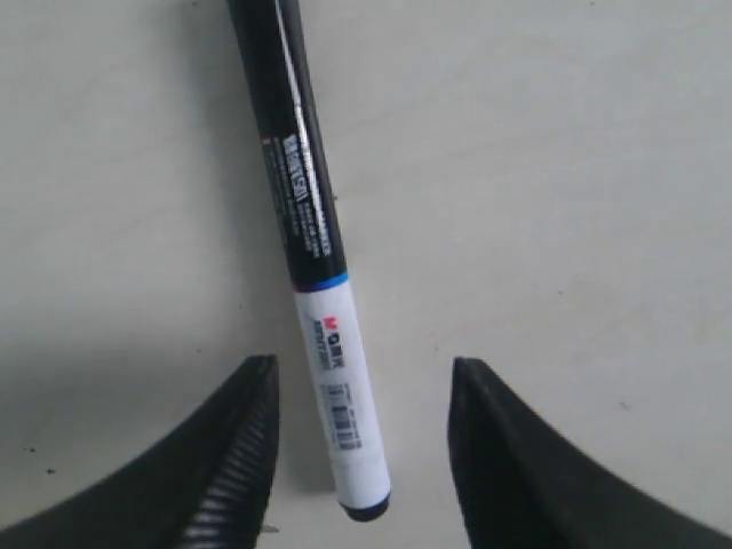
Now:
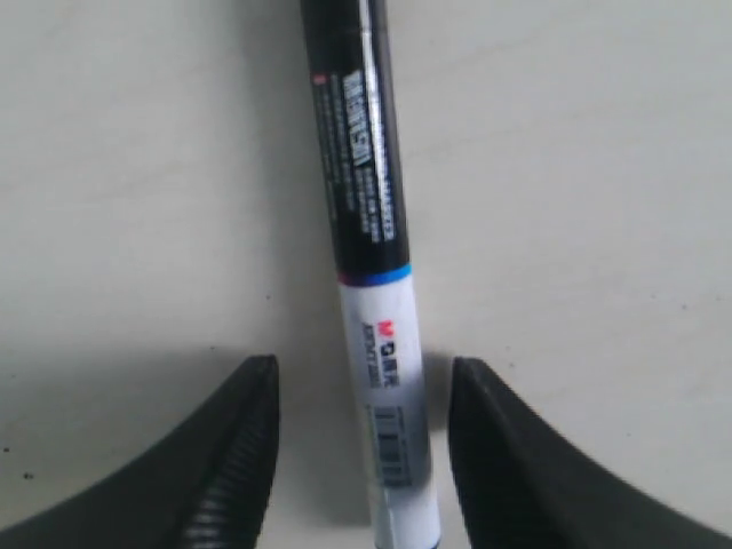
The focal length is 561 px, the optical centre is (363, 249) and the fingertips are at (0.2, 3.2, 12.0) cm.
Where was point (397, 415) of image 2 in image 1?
[345, 390]
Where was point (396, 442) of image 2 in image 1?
[346, 412]
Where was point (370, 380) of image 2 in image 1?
[321, 364]
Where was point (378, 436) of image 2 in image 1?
[331, 409]
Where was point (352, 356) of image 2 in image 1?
[307, 346]
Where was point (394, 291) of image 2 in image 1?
[335, 293]
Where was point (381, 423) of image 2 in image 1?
[333, 398]
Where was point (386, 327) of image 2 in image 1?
[330, 322]
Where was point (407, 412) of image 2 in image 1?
[353, 387]
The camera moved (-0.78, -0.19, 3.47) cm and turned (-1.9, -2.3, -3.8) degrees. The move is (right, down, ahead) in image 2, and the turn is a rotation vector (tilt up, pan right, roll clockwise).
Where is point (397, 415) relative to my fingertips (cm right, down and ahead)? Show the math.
Match in image 1: (345, 390)
Lens distortion: small
Without the rotation = (345, 390) rotated by (1.9, 2.3, 3.8) degrees = (359, 370)
Shift in y = 370 − 415 = -45 px
Pixels from centre = 370 − 249 = 121 px
Depth = (focal length × move down − pixels from centre × move ahead) / shift = (561 × (-0.19) − 121 × 3.47) / (-45) = (-106.59 − 419.87) / (-45) = -526.46 / (-45) = 11.7 cm
Right of the camera = (x − centre x) × depth / focal length = (397 − 363) × 11.7 / 561 = 0.7 cm
Down from the camera = (y − centre y) × depth / focal length = (415 − 249) × 11.7 / 561 = 3.5 cm
From the fingertips = (right, down, depth) − fingertips = (0.7, 3.5, 11.7) − (0.2, 3.2, 12.0) = (0.5, 0.3, -0.3) cm
Between the fingers? yes
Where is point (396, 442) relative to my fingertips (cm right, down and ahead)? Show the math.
Match in image 1: (346, 412)
Lens distortion: small
Without the rotation = (346, 412) rotated by (1.9, 2.3, 3.8) degrees = (359, 391)
Shift in y = 391 − 442 = -51 px
Pixels from centre = 391 − 249 = 142 px
Depth = (focal length × move down − pixels from centre × move ahead) / shift = (561 × (-0.19) − 142 × 3.47) / (-51) = (-106.59 − 492.74) / (-51) = -599.33 / (-51) = 11.8 cm
Right of the camera = (x − centre x) × depth / focal length = (396 − 363) × 11.8 / 561 = 0.7 cm
Down from the camera = (y − centre y) × depth / focal length = (442 − 249) × 11.8 / 561 = 4.1 cm
From the fingertips = (right, down, depth) − fingertips = (0.7, 4.1, 11.8) − (0.2, 3.2, 12.0) = (0.5, 0.9, -0.2) cm
Between the fingers? yes
